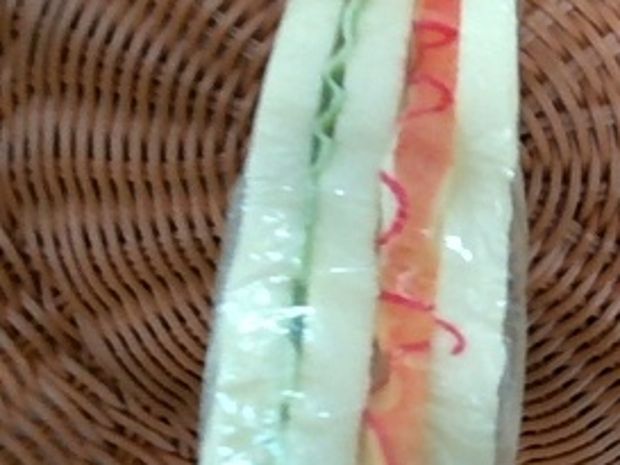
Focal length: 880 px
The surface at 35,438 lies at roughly 24.4 centimetres from the camera.
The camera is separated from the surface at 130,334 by 24.9 centimetres.
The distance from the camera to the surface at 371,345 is 14.2 centimetres.
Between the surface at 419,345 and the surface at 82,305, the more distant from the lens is the surface at 82,305.
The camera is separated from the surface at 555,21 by 20.5 centimetres.
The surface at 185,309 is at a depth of 24.3 centimetres.
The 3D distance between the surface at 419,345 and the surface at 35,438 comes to 13.9 centimetres.
